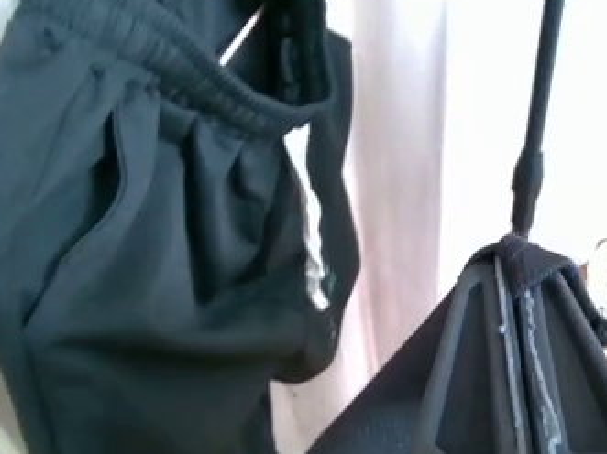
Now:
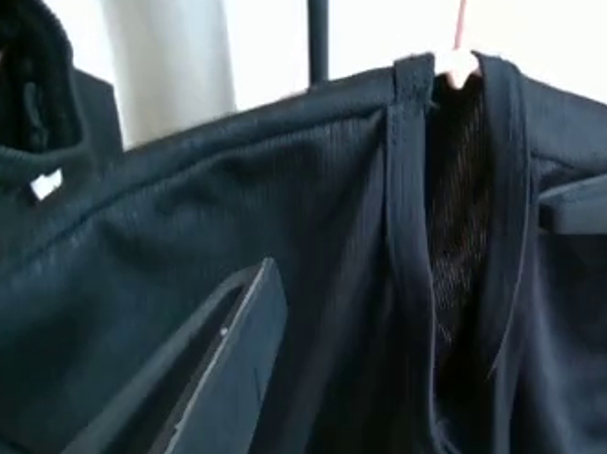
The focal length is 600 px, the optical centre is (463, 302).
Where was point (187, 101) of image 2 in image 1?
[405, 62]
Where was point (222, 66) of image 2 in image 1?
[443, 27]
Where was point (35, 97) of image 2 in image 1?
[290, 53]
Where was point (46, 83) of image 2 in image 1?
[301, 39]
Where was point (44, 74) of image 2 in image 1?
[300, 30]
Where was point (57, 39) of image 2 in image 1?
out of view
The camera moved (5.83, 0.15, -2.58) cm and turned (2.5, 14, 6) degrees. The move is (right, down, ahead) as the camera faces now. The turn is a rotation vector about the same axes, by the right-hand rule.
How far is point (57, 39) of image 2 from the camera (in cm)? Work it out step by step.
Same point in image 1: out of view, so can't triangulate
Depth ≈ 41.3 cm
